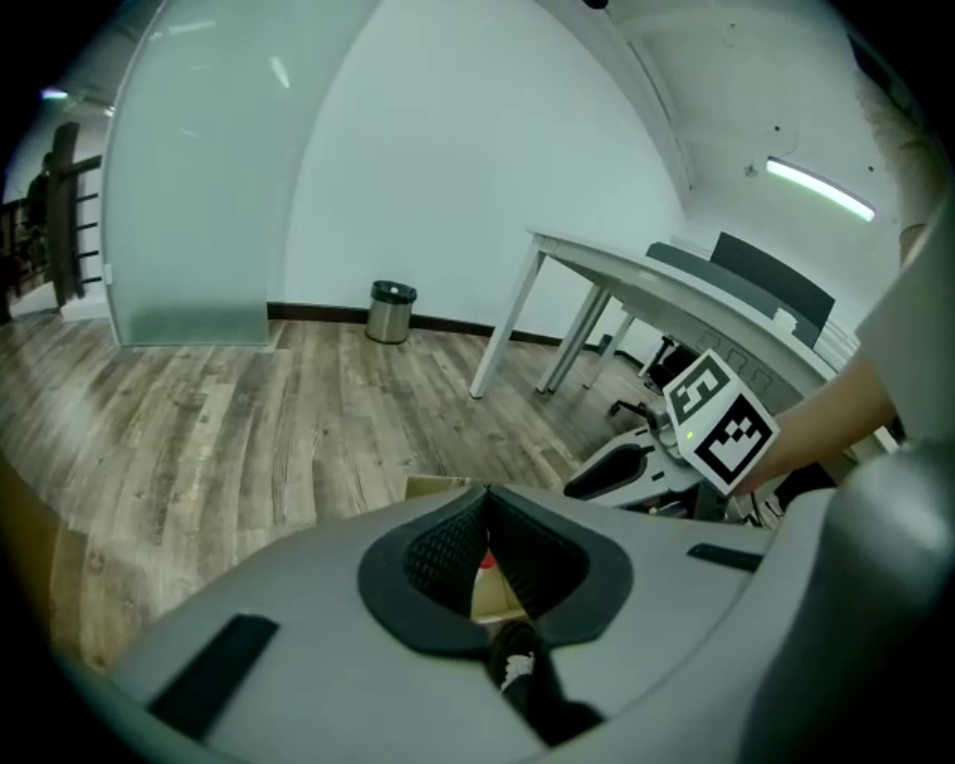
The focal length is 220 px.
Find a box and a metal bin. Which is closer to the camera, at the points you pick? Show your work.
Box: pixel (434, 482), depth ≈ 47.9 cm
Metal bin: pixel (391, 312), depth ≈ 109.6 cm
Depths: 47.9 < 109.6
Closer to the camera: box
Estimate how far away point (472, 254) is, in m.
1.354
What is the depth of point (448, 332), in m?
1.617
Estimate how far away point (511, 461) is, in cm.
80.8
